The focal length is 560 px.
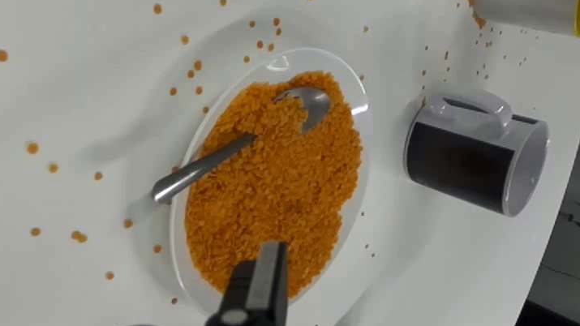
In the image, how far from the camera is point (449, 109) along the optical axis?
0.477 meters

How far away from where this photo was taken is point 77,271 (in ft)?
0.932

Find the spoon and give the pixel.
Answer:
(209, 165)

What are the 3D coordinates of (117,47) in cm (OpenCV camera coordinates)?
(-7.9, -5.3, 26.7)

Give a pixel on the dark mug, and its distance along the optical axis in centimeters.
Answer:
[465, 152], 46.1 centimeters

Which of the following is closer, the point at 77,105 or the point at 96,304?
the point at 77,105

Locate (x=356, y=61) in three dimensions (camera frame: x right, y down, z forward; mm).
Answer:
(49, -74, 408)

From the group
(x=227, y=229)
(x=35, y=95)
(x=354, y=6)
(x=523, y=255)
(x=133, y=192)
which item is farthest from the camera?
(x=523, y=255)

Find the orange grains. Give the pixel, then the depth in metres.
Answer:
(270, 200), 0.361 metres

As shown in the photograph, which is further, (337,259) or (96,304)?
(337,259)

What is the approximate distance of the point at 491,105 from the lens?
431 mm

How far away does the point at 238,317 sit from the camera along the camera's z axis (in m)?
0.111

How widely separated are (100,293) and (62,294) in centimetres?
2.2

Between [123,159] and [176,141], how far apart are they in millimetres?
32

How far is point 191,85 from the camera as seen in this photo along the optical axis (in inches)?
11.98

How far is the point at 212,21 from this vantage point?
30.2cm

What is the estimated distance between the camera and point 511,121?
45.0 cm

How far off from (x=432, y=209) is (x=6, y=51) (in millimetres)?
452

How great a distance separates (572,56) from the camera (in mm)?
804

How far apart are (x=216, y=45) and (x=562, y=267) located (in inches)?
107.32

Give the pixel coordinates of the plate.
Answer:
[277, 66]
